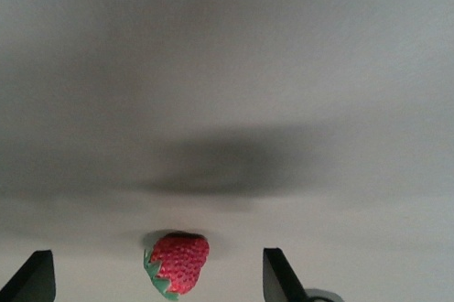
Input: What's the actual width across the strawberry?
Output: Somewhere near 3.8 cm.
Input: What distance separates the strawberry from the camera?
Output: Approximately 19.5 cm.
